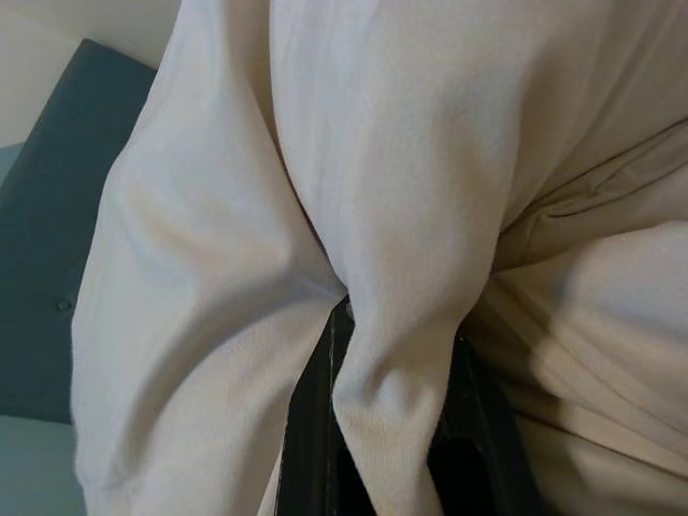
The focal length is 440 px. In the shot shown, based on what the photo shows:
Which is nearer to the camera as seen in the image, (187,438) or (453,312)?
(453,312)

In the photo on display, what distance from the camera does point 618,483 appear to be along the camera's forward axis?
0.232 feet

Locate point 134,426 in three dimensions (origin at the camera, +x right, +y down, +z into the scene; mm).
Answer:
(-54, 47, 113)

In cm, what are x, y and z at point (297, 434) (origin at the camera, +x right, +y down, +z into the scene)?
(-0.7, 2.7, 6.4)

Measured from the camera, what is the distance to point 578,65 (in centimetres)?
6.1

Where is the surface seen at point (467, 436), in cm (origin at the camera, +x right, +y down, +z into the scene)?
(1.8, 2.7, 6.2)

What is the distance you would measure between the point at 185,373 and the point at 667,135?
112 mm

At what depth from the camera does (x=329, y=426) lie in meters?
0.064

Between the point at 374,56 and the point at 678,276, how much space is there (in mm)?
55

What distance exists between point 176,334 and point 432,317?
66 millimetres

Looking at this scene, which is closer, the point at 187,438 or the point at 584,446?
the point at 584,446

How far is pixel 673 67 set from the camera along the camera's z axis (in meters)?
0.070

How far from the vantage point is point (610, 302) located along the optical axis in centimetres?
7.2

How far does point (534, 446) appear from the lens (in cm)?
7.8

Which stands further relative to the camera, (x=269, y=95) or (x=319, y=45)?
(x=269, y=95)

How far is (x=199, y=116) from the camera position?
0.108m

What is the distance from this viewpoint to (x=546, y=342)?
7.9cm

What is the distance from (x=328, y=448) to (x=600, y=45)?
0.226ft

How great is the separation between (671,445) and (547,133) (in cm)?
5.5

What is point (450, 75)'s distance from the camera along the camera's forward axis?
5.9 centimetres

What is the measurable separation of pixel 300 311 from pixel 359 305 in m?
0.035
